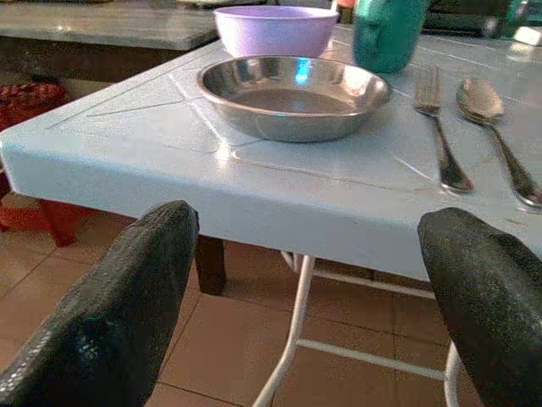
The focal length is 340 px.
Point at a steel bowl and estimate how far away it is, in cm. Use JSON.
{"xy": [298, 99], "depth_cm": 31.8}
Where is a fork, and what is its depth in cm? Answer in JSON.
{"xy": [454, 180], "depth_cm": 20.7}
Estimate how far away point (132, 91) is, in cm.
33.8
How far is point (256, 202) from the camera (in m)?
0.192
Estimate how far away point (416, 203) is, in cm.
18.7
